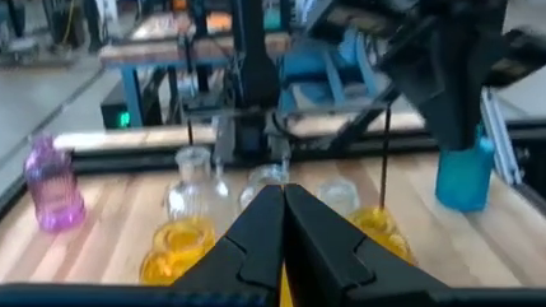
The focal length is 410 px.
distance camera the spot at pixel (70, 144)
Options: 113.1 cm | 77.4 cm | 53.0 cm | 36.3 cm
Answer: 77.4 cm
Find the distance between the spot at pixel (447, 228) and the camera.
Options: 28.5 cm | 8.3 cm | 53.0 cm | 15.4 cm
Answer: 53.0 cm
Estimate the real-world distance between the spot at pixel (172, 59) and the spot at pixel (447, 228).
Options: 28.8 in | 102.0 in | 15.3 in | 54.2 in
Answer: 54.2 in
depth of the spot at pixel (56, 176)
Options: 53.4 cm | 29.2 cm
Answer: 53.4 cm
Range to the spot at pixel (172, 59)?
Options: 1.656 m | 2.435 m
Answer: 1.656 m
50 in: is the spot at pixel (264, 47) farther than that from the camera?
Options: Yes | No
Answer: No
